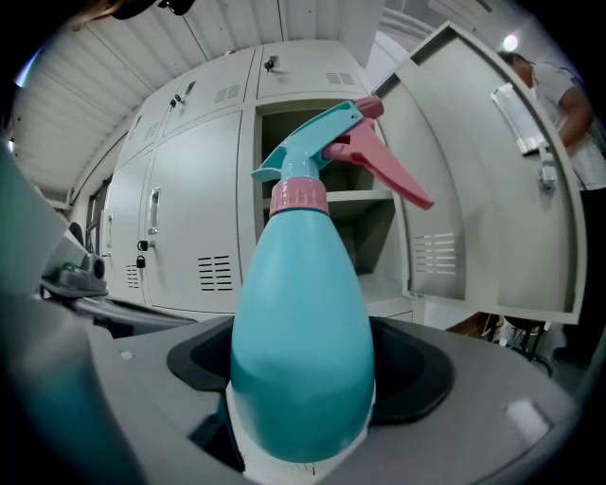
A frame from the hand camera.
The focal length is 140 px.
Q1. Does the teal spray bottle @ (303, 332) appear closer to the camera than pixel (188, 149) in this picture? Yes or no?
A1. yes

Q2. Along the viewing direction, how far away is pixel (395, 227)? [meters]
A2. 0.301 m

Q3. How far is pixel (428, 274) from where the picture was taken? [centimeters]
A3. 18.1 cm

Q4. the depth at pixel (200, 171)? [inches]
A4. 9.0 in

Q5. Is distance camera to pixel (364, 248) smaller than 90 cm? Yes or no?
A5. yes

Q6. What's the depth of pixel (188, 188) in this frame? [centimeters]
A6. 22.9 cm

